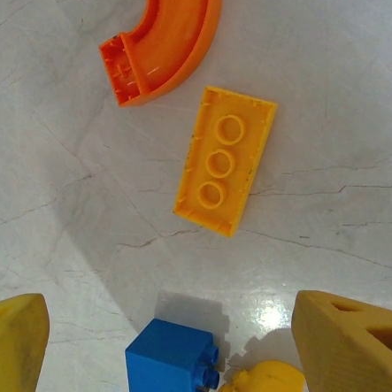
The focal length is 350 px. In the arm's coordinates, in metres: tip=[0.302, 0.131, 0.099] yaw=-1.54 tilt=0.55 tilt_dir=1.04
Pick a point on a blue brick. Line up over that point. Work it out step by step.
Blue brick: pixel (172, 357)
Going straight down, the gripper lands at: (251, 222)
Error right in the image ≈ -0.033 m
Error up in the image ≈ -0.069 m
Image right, in the arm's axes = (cos(yaw), sin(yaw)) = (cos(-1.54), sin(-1.54)) = (0.031, -1.000)
Image up, in the arm's axes = (-sin(yaw), cos(yaw)) = (1.000, 0.031)
Move = error right · image right + error up · image up = -0.033 · (0.031, -1.000) + (-0.069) · (1.000, 0.031) = (-0.070, 0.031) m
Goal = tip + move = (0.302, 0.131) + (-0.070, 0.031) = (0.232, 0.162) m
Length of the move = √((-0.070)² + 0.031²) = 0.077 m
Lined up before moving (within 0.02 m)? 0.077 ≥ 0.02, so no
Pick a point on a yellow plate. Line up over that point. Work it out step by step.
Yellow plate: pixel (225, 159)
Going straight down, the gripper lands at: (251, 222)
Error right in the image ≈ -0.010 m
Error up in the image ≈ 0.032 m
Image right, in the arm's axes = (cos(yaw), sin(yaw)) = (cos(-1.54), sin(-1.54)) = (0.031, -1.000)
Image up, in the arm's axes = (-sin(yaw), cos(yaw)) = (1.000, 0.031)
Move = error right · image right + error up · image up = -0.010 · (0.031, -1.000) + 0.032 · (1.000, 0.031) = (0.032, 0.011) m
Goal = tip + move = (0.302, 0.131) + (0.032, 0.011) = (0.334, 0.142) m
Length of the move = √(0.032² + 0.011²) = 0.034 m
Lined up before moving (within 0.02 m)? 0.034 ≥ 0.02, so no
